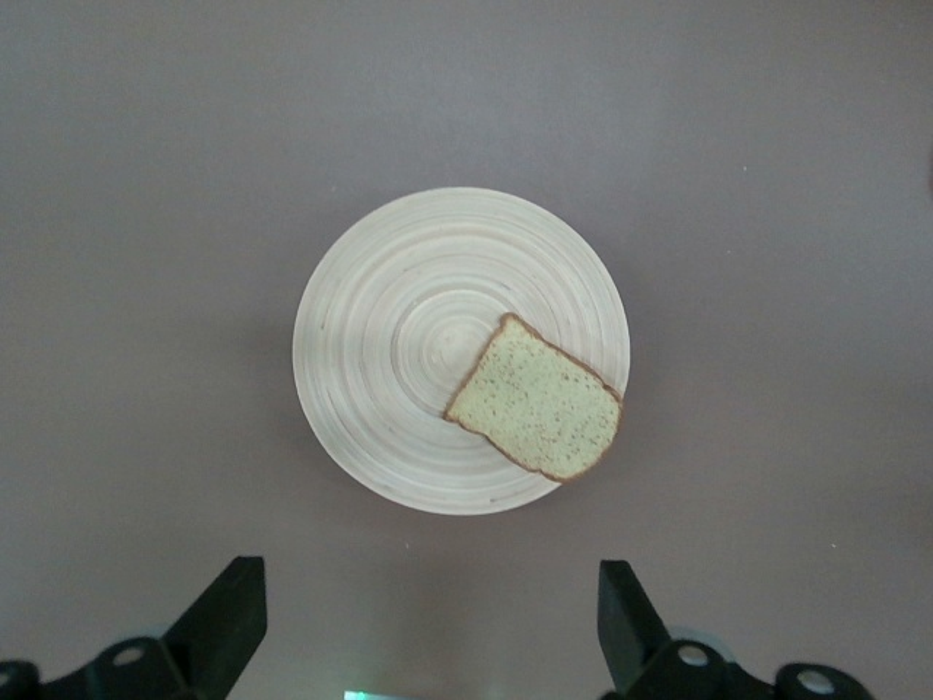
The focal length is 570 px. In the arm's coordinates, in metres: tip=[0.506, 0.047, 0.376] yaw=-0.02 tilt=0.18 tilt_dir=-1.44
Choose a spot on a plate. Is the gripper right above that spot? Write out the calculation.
Plate: pixel (381, 365)
Spot straight below the gripper: (448, 318)
Error right in the picture ≈ -0.064 m
Error up in the picture ≈ -0.041 m
Picture right, in the arm's axes = (cos(yaw), sin(yaw)) = (cos(-0.02), sin(-0.02)) = (1.000, -0.020)
Picture up, in the arm's axes = (-sin(yaw), cos(yaw)) = (0.020, 1.000)
Move = error right × picture right + error up × picture up = -0.064 × (1.000, -0.020) + (-0.041) × (0.020, 1.000) = (-0.065, -0.040) m
Target = tip + move = (0.506, 0.047) + (-0.065, -0.040) = (0.441, 0.007) m
Distance to move = √((-0.065)² + (-0.040)²) = 0.076 m
Lined up (within 0.02 m)? 0.076 ≥ 0.02, so no
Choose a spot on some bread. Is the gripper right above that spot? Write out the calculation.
Bread: pixel (532, 400)
Spot straight below the gripper: (448, 318)
Error right in the picture ≈ 0.074 m
Error up in the picture ≈ -0.070 m
Picture right, in the arm's axes = (cos(yaw), sin(yaw)) = (cos(-0.02), sin(-0.02)) = (1.000, -0.020)
Picture up, in the arm's axes = (-sin(yaw), cos(yaw)) = (0.020, 1.000)
Move = error right × picture right + error up × picture up = 0.074 × (1.000, -0.020) + (-0.070) × (0.020, 1.000) = (0.073, -0.071) m
Target = tip + move = (0.506, 0.047) + (0.073, -0.071) = (0.579, -0.024) m
Distance to move = √(0.073² + (-0.071)²) = 0.102 m
Lined up (within 0.02 m)? 0.102 ≥ 0.02, so no
